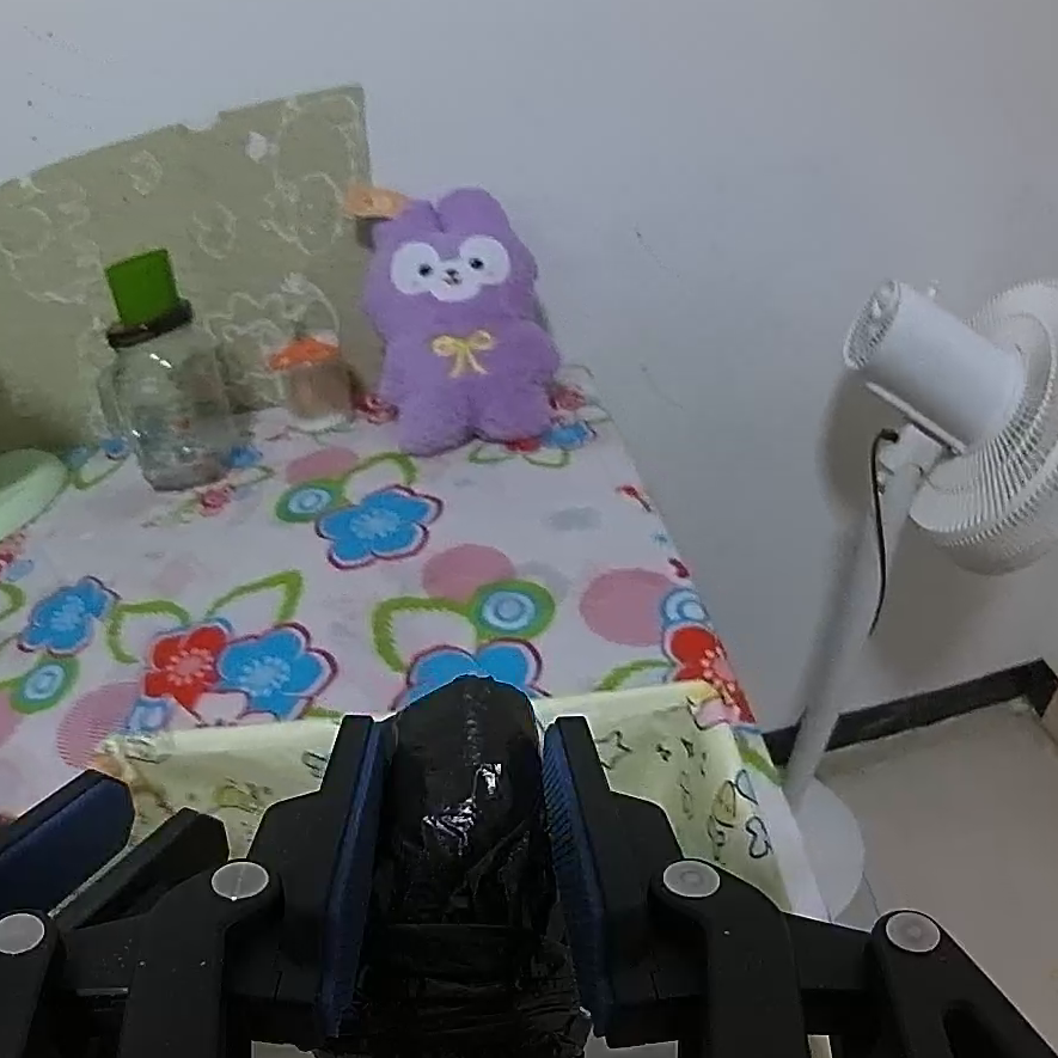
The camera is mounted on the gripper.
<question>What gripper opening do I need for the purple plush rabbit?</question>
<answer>Approximately 11.9 centimeters</answer>
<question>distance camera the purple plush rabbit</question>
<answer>Approximately 51.9 centimeters</answer>
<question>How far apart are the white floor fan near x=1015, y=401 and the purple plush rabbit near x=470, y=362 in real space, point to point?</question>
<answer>Approximately 46.2 centimeters</answer>
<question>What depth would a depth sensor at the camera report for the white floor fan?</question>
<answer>Approximately 48.3 centimeters</answer>
